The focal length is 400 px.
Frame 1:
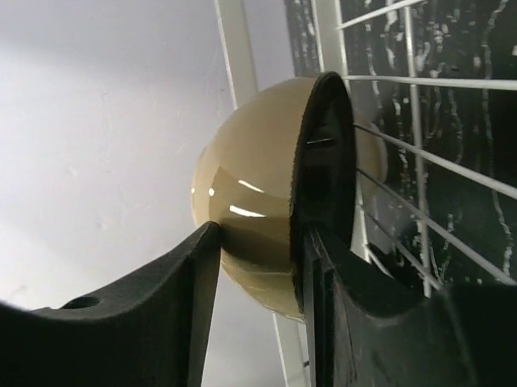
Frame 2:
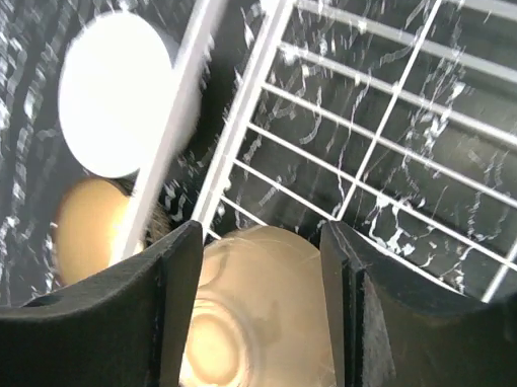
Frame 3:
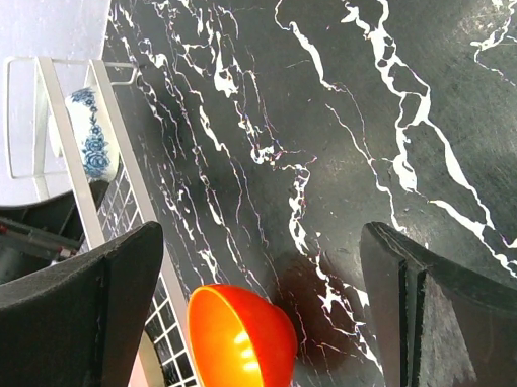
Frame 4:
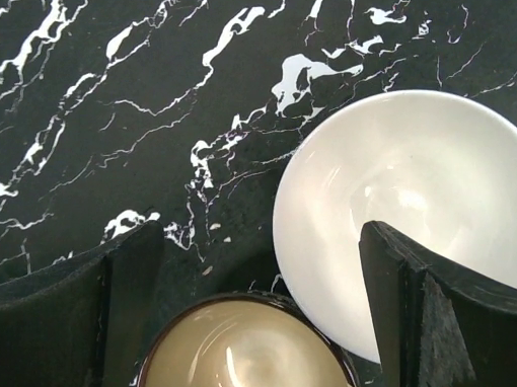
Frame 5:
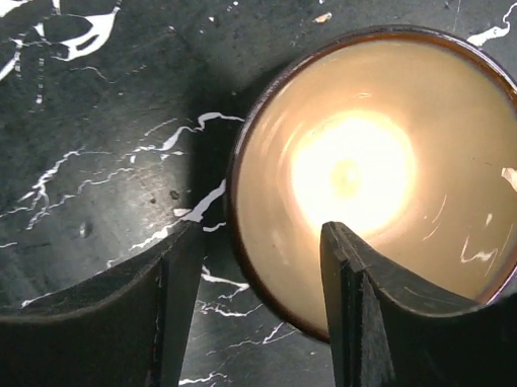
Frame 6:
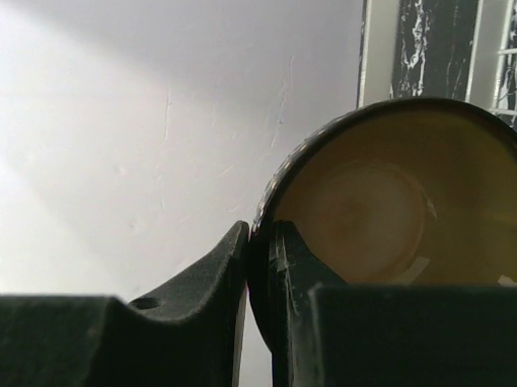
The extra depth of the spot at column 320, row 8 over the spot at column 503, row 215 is 49.3 centimetres.
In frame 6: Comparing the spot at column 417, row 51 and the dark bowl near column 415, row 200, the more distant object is the spot at column 417, row 51.
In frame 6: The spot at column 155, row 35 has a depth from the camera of 66.6 centimetres.
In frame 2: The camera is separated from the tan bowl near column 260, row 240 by 22.3 centimetres.
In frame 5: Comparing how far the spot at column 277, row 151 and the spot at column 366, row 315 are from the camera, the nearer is the spot at column 366, row 315.
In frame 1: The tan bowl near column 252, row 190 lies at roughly 14.1 centimetres from the camera.
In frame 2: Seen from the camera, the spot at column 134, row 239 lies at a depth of 23.7 centimetres.
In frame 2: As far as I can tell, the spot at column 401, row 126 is 24.6 centimetres from the camera.
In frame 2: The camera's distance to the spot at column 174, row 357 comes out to 12.0 centimetres.
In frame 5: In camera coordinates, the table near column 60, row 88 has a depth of 17.4 centimetres.
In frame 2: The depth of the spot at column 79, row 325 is 7.0 centimetres.
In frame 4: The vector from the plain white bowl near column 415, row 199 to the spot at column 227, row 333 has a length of 12.7 centimetres.
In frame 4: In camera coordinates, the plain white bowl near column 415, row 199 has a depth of 19.4 centimetres.
